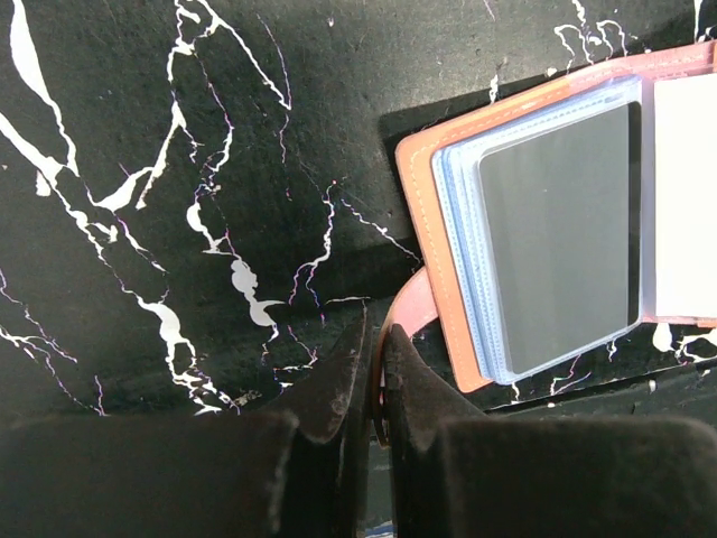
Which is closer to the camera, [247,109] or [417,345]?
[247,109]

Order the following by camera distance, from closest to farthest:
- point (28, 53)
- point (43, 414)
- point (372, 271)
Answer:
point (28, 53) → point (372, 271) → point (43, 414)

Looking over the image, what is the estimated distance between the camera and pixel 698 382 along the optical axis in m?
0.22

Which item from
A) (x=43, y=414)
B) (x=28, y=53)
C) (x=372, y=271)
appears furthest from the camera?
(x=43, y=414)

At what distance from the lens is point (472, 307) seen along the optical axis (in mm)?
163

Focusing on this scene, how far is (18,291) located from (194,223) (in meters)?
0.07

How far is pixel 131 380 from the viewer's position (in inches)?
7.51

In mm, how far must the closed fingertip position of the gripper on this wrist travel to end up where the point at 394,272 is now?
33

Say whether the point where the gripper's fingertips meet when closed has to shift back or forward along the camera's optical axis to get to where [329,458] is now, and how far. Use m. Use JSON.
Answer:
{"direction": "back", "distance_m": 0.105}

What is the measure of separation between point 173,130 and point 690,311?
18.6 centimetres

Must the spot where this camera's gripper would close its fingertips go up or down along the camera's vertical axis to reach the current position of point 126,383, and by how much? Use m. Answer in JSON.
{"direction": "down", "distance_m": 0.025}

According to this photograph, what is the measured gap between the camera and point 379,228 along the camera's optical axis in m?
0.17

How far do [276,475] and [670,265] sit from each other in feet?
0.56

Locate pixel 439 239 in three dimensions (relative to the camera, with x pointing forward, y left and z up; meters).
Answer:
(0.153, -0.026, 0.009)

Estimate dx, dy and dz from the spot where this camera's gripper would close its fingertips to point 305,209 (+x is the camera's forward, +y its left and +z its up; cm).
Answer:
(1.3, 2.4, 3.9)

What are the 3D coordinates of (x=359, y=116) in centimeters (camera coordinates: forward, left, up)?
(14.9, 0.0, 4.7)

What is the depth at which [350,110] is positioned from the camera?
148 mm

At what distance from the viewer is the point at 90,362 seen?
0.18 meters

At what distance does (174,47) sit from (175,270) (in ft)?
0.23

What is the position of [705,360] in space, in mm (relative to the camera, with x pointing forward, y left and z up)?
(210, -158, -42)

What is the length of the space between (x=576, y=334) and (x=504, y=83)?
0.302 feet

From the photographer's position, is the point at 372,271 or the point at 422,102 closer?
the point at 422,102

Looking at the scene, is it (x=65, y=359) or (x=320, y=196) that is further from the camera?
(x=65, y=359)

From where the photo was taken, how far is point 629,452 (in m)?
0.03

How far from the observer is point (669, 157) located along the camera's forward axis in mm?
147

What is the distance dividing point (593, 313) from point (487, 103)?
0.08 metres

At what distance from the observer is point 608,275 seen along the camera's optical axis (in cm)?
16.2
